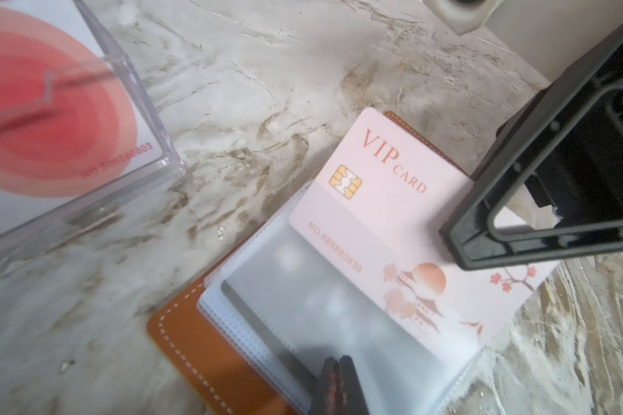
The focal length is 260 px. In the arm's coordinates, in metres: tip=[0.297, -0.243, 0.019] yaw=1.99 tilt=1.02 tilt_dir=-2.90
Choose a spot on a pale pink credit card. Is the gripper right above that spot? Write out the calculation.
Pale pink credit card: pixel (389, 207)
Going straight down, the gripper lands at: (326, 379)
Offset right in the picture ≈ 0.012 m
Offset up in the picture ≈ 0.051 m
Picture right, in the arm's axes = (cos(yaw), sin(yaw)) = (cos(1.99), sin(1.99)) = (-0.407, 0.913)
Picture up, in the arm's axes = (-sin(yaw), cos(yaw)) = (-0.913, -0.407)
Move = offset right × picture right + offset up × picture up = 0.012 × (-0.407, 0.913) + 0.051 × (-0.913, -0.407) = (-0.051, -0.010) m
New position = tip + move = (0.297, -0.243) + (-0.051, -0.010) = (0.246, -0.253) m
Length of the move = √((-0.051)² + (-0.010)²) = 0.052 m
Lined up (within 0.02 m)? 0.052 ≥ 0.02, so no
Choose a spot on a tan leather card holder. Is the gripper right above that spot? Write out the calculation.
Tan leather card holder: pixel (196, 344)
Going straight down, the gripper lands at: (326, 379)
Offset right in the picture ≈ -0.050 m
Offset up in the picture ≈ 0.011 m
Picture right, in the arm's axes = (cos(yaw), sin(yaw)) = (cos(1.99), sin(1.99)) = (-0.407, 0.913)
Picture up, in the arm's axes = (-sin(yaw), cos(yaw)) = (-0.913, -0.407)
Move = offset right × picture right + offset up × picture up = -0.050 × (-0.407, 0.913) + 0.011 × (-0.913, -0.407) = (0.010, -0.050) m
New position = tip + move = (0.297, -0.243) + (0.010, -0.050) = (0.307, -0.293) m
Length of the move = √(0.010² + (-0.050)²) = 0.051 m
Lined up (within 0.02 m)? 0.051 ≥ 0.02, so no
